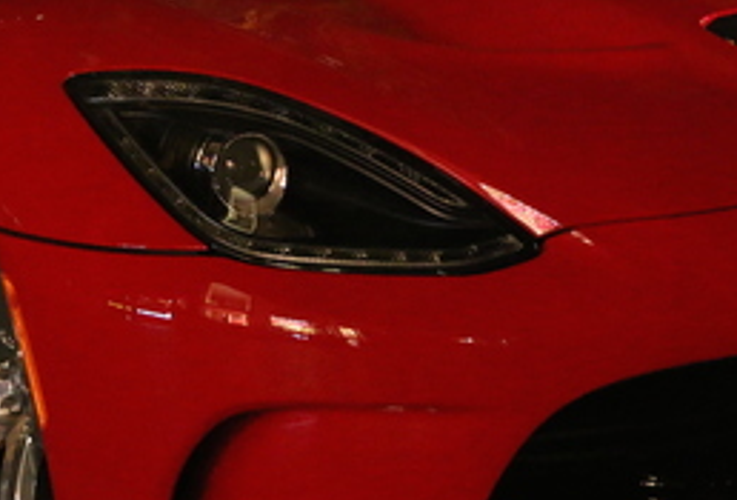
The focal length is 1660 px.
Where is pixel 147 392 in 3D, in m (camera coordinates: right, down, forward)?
(-0.28, 0.18, 2.12)

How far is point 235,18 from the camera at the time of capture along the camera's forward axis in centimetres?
244

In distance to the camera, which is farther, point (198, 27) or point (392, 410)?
point (198, 27)

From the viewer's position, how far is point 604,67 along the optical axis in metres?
2.34

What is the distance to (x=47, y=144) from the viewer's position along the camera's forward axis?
90.7 inches

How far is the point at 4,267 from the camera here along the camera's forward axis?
2321mm

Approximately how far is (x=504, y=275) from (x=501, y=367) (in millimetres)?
113

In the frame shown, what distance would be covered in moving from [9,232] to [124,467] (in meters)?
0.37

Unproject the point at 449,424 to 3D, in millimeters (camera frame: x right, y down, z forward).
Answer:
(98, 208, 1995)

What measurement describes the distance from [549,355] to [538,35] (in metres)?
0.64

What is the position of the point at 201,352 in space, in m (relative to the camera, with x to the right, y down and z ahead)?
(-0.20, 0.13, 2.06)

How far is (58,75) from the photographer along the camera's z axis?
2373 mm

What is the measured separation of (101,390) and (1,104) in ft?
1.63

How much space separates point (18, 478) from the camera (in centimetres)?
266

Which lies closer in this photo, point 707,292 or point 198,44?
point 707,292

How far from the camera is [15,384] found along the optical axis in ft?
8.69

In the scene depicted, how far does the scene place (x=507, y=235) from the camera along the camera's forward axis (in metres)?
2.04

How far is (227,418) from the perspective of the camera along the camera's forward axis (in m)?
2.08

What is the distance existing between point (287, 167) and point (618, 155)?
428 millimetres

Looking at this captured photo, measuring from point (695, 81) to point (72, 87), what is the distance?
87 centimetres
